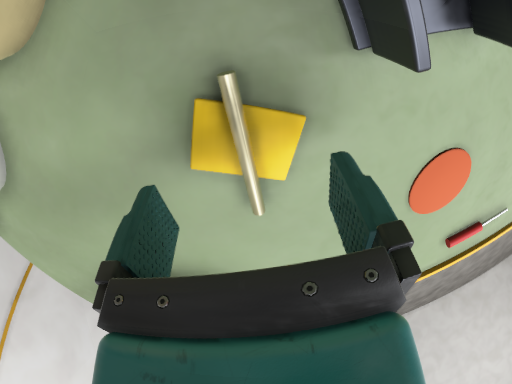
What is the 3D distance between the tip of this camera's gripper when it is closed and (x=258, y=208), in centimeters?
7.8

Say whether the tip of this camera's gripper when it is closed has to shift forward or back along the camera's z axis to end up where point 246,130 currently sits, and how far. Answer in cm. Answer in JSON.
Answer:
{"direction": "forward", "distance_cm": 2.9}

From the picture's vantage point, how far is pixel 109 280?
0.070 metres

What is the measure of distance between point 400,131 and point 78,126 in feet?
0.917

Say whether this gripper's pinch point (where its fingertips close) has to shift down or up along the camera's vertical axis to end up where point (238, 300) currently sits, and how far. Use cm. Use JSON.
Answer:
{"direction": "down", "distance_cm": 2.8}

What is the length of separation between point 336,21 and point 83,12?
0.571 ft

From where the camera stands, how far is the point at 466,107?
0.512 ft

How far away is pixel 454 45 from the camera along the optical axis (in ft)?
0.391

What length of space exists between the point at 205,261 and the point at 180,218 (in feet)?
0.277

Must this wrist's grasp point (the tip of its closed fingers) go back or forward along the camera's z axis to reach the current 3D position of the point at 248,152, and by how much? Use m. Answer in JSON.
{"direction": "forward", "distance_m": 0.039}

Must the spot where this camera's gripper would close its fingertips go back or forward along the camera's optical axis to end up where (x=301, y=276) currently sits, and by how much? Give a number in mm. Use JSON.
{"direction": "back", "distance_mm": 69}

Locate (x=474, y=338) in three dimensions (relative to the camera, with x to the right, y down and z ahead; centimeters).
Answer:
(441.3, 295.9, 261.4)

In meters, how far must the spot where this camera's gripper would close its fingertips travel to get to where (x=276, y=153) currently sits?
0.066

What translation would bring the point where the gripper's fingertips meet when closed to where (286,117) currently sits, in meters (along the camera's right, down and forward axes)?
(0.028, -0.055, 0.033)

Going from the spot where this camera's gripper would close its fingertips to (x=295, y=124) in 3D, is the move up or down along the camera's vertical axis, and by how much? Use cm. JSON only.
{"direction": "up", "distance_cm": 5.1}

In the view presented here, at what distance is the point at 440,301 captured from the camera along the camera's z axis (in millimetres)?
3584

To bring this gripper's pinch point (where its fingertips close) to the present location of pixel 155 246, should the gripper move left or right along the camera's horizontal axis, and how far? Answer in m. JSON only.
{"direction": "left", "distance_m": 0.046}

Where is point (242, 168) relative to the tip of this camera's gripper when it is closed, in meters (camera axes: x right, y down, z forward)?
(-0.005, -0.020, 0.049)

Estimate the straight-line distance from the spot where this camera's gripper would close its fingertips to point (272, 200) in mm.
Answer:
95

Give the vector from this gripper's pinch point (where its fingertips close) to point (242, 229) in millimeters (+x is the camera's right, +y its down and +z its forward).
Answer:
(-9, 39, 119)
